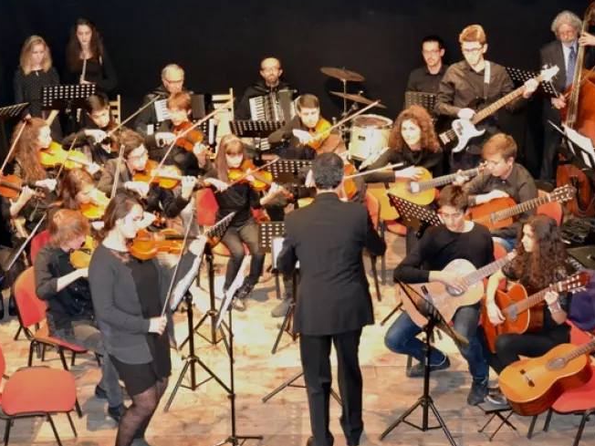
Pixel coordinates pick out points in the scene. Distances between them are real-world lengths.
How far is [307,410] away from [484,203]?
197 cm

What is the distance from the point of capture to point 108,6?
35.6 feet

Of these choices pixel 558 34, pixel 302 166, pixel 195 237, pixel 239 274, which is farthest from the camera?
pixel 558 34

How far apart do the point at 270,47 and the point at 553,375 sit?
6031 mm

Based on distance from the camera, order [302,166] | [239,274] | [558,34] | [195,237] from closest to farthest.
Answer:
[239,274], [195,237], [302,166], [558,34]

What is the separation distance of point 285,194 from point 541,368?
2.77m

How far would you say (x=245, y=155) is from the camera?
7.99 metres

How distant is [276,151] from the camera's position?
933 centimetres

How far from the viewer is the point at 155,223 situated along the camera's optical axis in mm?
7515

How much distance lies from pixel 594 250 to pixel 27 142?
3.96 meters

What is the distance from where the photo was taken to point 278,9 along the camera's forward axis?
10.9 metres

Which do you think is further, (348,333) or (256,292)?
(256,292)

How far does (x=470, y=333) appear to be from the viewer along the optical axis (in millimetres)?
6510

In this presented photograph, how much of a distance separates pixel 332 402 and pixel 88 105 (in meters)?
3.51

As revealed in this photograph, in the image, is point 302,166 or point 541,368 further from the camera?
point 302,166

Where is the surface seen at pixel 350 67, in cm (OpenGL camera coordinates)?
(50, 147, -1103)

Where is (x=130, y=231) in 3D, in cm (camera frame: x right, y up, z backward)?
(-77, -4, -534)

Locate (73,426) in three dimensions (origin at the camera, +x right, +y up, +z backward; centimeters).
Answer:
(-122, -111, -622)

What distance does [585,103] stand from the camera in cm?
901

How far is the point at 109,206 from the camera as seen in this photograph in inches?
211

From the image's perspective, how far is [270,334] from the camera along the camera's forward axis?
7.58 m

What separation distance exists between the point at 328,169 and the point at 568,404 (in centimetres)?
163

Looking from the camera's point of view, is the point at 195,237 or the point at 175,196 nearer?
the point at 195,237
